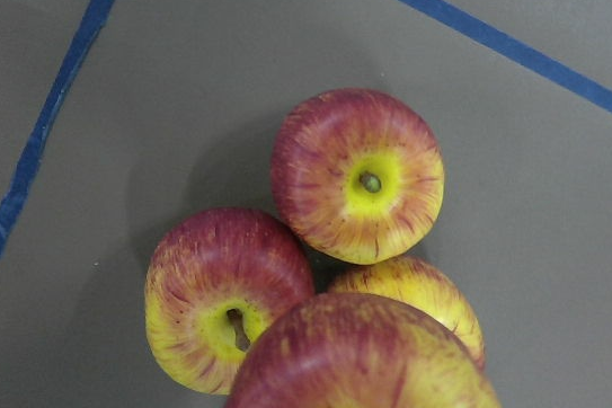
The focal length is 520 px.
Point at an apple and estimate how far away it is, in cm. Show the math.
Location: (228, 271)
Endpoints: (156, 359), (277, 220)
Size in pixels = √((277 − 156)² + (359 − 220)²) = 184 px
Physical size ≈ 6.9 cm
Distance = focal length × physical size / size in pixels = 520 × 6.9 / 184 = 19.5 cm
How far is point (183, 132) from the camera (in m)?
0.242
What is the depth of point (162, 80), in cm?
23.8
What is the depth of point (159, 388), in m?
0.252
